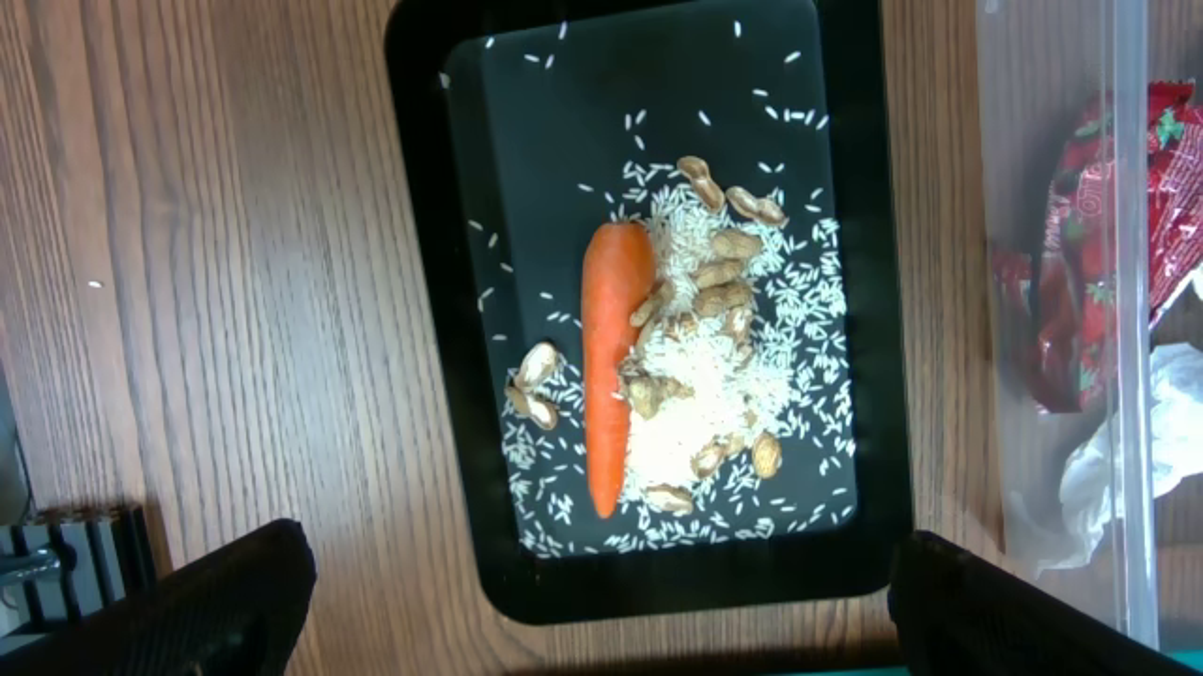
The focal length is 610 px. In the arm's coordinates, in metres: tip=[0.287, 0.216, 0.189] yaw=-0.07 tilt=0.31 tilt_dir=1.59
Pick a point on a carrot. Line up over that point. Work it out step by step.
Carrot: at (608, 367)
Going straight down, the gripper lands at: (613, 362)
Error right in the picture ≈ -0.003 m
Error up in the picture ≈ -0.002 m
Picture right, in the arm's axes = (cos(yaw), sin(yaw)) = (cos(-0.07), sin(-0.07)) = (0.998, -0.070)
Picture up, in the arm's axes = (-sin(yaw), cos(yaw)) = (0.070, 0.998)
Move = error right × picture right + error up × picture up = -0.003 × (0.998, -0.070) + (-0.002) × (0.070, 0.998) = (-0.003, -0.002) m
New position = tip + move = (0.287, 0.216) + (-0.003, -0.002) = (0.284, 0.214) m
Length of the move = √((-0.003)² + (-0.002)²) = 0.004 m
Lined up before moving (within 0.02 m)? 0.004 < 0.02, so yes
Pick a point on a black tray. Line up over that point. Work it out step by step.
Black tray: at (450, 282)
Going straight down, the gripper lands at: (613, 362)
Error right in the picture ≈ -0.075 m
Error up in the picture ≈ 0.033 m
Picture right, in the arm's axes = (cos(yaw), sin(yaw)) = (cos(-0.07), sin(-0.07)) = (0.998, -0.070)
Picture up, in the arm's axes = (-sin(yaw), cos(yaw)) = (0.070, 0.998)
Move = error right × picture right + error up × picture up = -0.075 × (0.998, -0.070) + 0.033 × (0.070, 0.998) = (-0.073, 0.038) m
New position = tip + move = (0.287, 0.216) + (-0.073, 0.038) = (0.214, 0.254) m
Length of the move = √((-0.073)² + 0.038²) = 0.082 m
Lined up before moving (within 0.02 m)? 0.082 ≥ 0.02, so no
